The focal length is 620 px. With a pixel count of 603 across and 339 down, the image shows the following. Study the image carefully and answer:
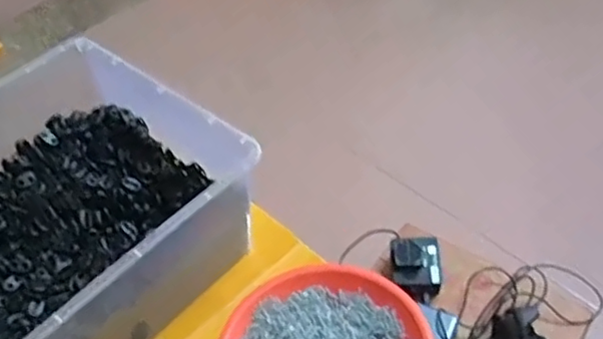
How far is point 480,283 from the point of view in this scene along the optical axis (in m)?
0.903

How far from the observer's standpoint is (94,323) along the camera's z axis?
22.19 inches

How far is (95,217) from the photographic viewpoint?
0.665 m

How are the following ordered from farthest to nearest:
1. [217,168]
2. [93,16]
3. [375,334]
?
1. [93,16]
2. [217,168]
3. [375,334]

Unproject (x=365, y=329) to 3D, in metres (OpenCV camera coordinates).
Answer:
(0.060, 0.151, 0.575)

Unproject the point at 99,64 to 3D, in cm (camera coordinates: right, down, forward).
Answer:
(-22.4, -11.4, 71.9)

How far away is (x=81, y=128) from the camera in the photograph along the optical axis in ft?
2.316

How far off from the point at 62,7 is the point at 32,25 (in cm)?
10.8

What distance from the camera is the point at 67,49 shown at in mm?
713

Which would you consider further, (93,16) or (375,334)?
(93,16)

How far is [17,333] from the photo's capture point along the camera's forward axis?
58.0cm

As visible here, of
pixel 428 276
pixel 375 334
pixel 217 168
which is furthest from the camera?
pixel 428 276

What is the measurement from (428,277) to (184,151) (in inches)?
16.16

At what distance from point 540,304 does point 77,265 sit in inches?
24.12

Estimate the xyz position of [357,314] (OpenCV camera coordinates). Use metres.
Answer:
(0.054, 0.140, 0.588)

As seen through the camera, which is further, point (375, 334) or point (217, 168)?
point (217, 168)

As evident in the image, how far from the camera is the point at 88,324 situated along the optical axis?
560 millimetres

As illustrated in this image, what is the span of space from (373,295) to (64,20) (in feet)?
5.576

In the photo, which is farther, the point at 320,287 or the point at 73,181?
the point at 73,181

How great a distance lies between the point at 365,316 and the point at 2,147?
43.5cm

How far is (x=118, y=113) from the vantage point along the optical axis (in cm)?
72.2

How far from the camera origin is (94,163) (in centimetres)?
69.3

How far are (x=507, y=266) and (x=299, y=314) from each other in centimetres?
78.4
